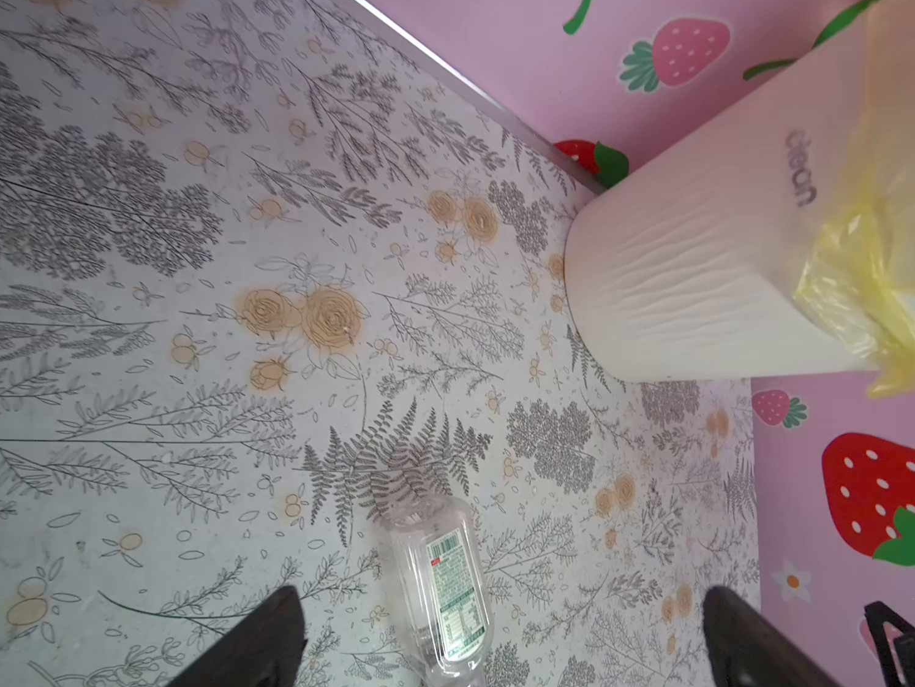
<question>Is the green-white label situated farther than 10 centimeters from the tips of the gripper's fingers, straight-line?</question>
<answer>yep</answer>
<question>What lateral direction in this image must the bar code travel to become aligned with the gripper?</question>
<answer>right</answer>
